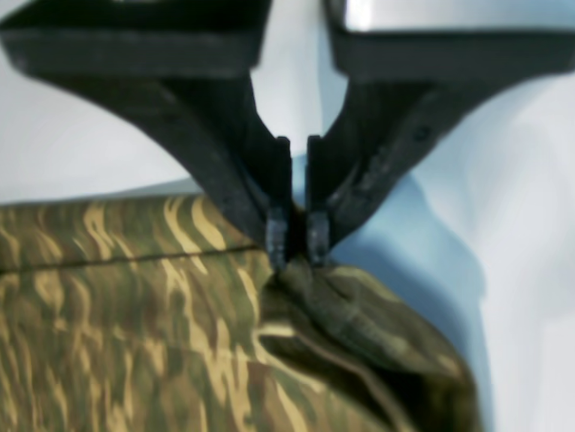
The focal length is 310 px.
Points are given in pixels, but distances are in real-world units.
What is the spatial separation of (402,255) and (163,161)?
0.486 ft

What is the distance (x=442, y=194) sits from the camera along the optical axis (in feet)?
0.41

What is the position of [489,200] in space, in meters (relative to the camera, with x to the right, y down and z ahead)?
(0.076, -0.006, 0.117)

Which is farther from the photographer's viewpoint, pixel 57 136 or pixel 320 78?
pixel 57 136

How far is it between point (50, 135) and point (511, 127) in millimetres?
279

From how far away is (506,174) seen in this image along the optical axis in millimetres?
114

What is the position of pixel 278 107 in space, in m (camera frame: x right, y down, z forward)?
(-0.004, -0.053, 0.150)

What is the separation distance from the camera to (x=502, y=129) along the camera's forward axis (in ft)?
0.37

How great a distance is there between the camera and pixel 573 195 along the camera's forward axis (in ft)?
0.35

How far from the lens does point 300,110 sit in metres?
0.14

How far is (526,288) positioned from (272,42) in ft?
0.48

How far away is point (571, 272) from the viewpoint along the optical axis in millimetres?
110

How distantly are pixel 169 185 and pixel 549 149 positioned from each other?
18.4 cm

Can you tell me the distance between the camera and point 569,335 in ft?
0.37

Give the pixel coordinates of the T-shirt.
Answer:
[114, 324]

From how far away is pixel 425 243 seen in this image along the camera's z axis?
13.0cm

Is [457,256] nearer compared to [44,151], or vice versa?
[457,256]
